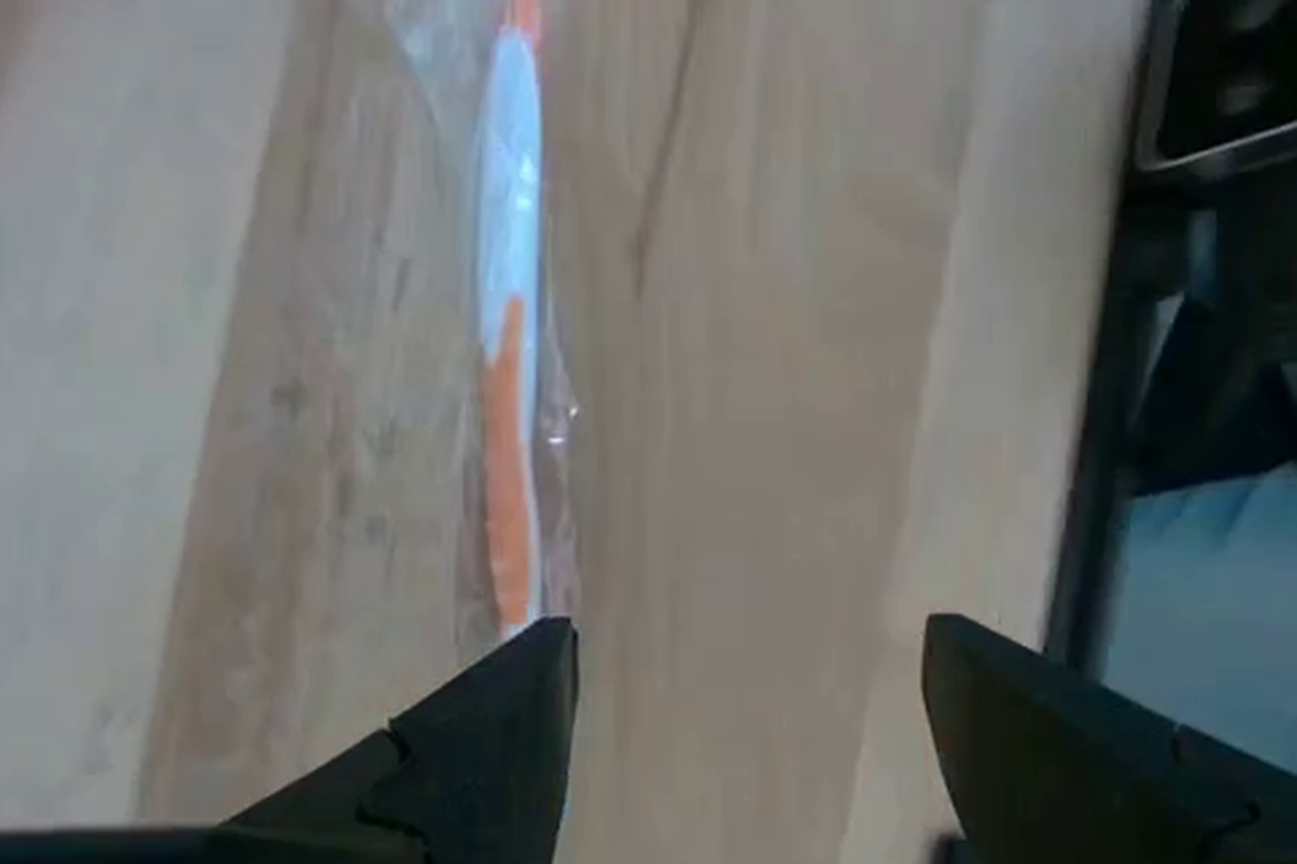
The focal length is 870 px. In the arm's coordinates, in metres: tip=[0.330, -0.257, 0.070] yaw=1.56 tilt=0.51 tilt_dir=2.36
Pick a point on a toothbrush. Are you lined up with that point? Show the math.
Toothbrush: pixel (509, 138)
Spot straight below the gripper: (583, 589)
Error right in the image: about -0.015 m
Error up in the image: about 0.090 m
Image right, in the arm's axes = (cos(yaw), sin(yaw)) = (cos(1.56), sin(1.56)) = (0.011, 1.000)
Image up, in the arm's axes = (-sin(yaw), cos(yaw)) = (-1.000, 0.011)
Move = error right * image right + error up * image up = -0.015 * (0.011, 1.000) + 0.090 * (-1.000, 0.011) = (-0.090, -0.014) m
New position = tip + move = (0.330, -0.257) + (-0.090, -0.014) = (0.240, -0.271) m
Distance to move = sqrt((-0.090)^2 + (-0.014)^2) = 0.091 m
Lined up (within 0.02 m)? 0.091 >= 0.02, so no
